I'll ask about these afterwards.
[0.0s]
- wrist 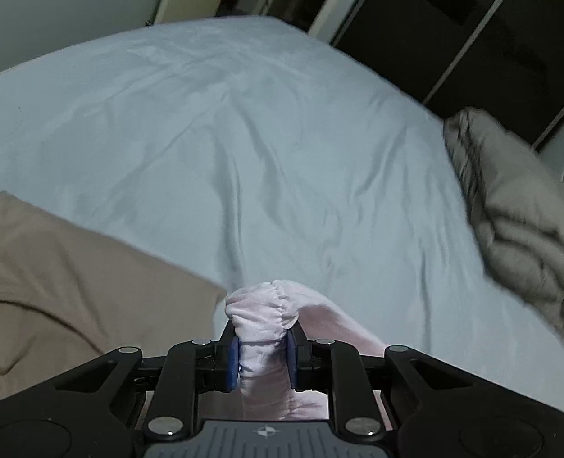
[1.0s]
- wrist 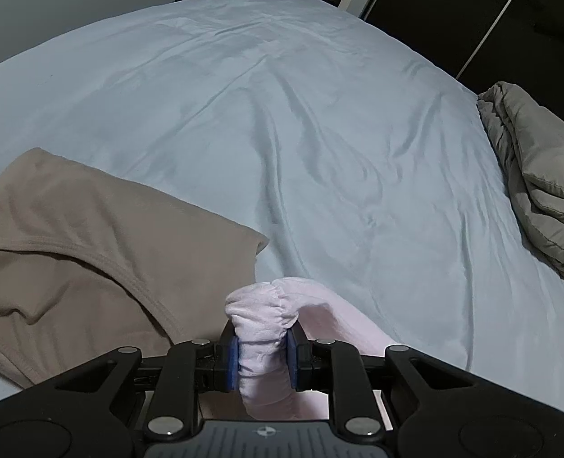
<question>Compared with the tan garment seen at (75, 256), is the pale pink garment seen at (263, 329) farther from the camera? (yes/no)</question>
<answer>No</answer>
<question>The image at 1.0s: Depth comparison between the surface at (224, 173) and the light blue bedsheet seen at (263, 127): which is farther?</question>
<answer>The light blue bedsheet seen at (263, 127)</answer>
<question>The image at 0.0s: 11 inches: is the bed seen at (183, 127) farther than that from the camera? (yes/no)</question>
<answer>Yes</answer>
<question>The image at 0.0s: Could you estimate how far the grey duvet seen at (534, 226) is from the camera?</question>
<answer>23.6 inches</answer>
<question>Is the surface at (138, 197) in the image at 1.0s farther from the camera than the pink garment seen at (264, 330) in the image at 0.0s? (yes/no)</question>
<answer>Yes</answer>
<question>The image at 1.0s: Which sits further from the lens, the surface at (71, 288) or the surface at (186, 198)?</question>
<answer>The surface at (186, 198)</answer>
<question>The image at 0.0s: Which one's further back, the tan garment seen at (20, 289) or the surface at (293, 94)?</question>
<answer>The surface at (293, 94)</answer>
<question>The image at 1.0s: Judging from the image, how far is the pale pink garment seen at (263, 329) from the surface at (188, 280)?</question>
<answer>3.2 inches</answer>
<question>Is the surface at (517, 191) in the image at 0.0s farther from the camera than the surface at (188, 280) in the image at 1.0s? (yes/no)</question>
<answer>Yes</answer>
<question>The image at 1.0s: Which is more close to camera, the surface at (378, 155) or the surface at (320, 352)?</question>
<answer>The surface at (320, 352)</answer>
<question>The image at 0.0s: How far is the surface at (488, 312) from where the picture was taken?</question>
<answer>19.2 inches</answer>
